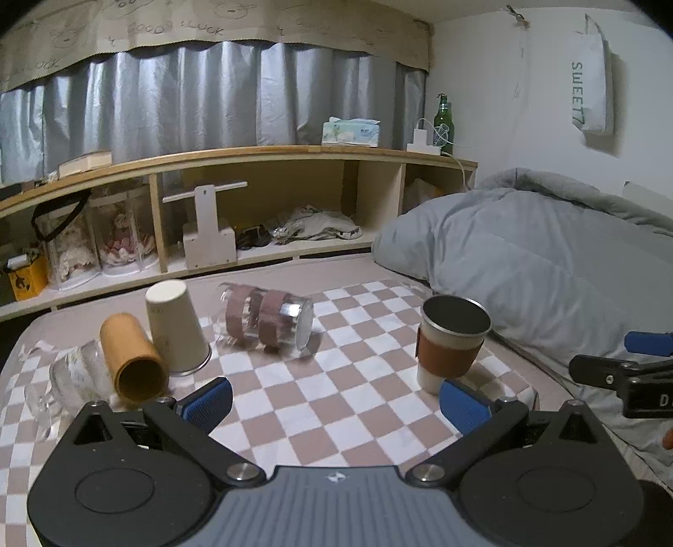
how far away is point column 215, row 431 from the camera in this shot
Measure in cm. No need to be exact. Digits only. 28
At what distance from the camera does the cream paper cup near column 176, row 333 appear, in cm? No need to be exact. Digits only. 33
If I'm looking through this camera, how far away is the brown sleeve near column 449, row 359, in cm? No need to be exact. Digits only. 31
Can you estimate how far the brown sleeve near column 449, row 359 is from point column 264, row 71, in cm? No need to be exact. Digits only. 99
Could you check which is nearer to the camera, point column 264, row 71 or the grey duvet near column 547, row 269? grey duvet near column 547, row 269
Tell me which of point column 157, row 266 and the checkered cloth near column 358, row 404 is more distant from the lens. point column 157, row 266
